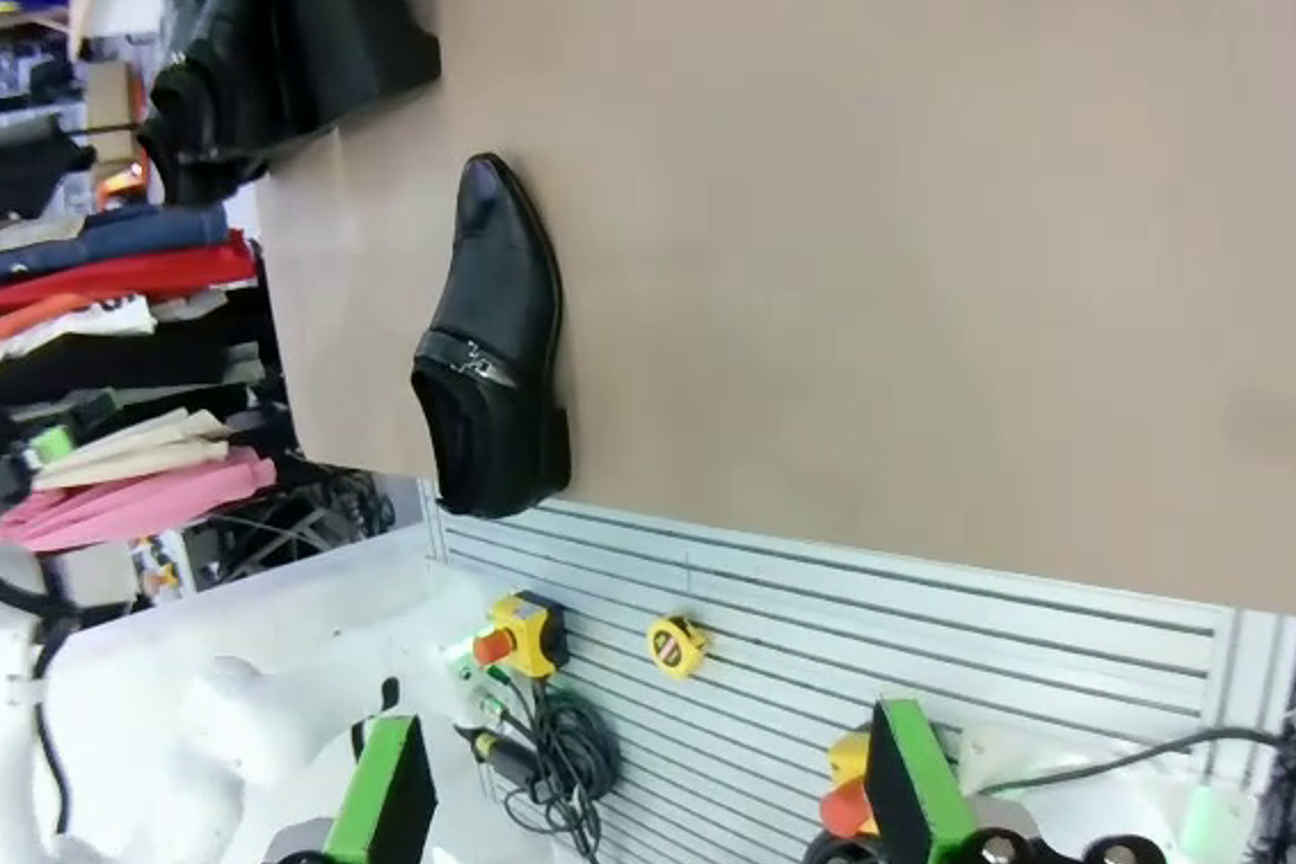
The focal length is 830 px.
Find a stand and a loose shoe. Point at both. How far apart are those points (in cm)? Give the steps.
Stand: pixel (350, 19), depth ≈ 58.1 cm
Loose shoe: pixel (494, 346), depth ≈ 58.3 cm
Gap in the image plane ≈ 31.7 cm
Depth gap = 58.3 - 58.1 = 0.2 cm
Total distance = sqrt(gap in the image plane^2 + depth gap^2) = sqrt(31.7^2 + 0.2^2) = 31.7 cm
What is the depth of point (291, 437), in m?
2.001
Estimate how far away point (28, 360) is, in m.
1.473
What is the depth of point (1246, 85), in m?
0.246
